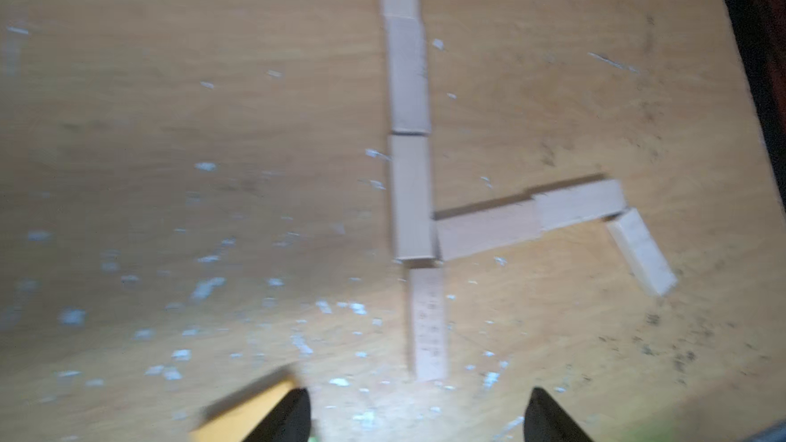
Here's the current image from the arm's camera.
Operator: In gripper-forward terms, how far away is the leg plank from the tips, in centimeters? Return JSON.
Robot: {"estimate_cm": 10.3}
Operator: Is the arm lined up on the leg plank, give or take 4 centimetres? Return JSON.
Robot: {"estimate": false}
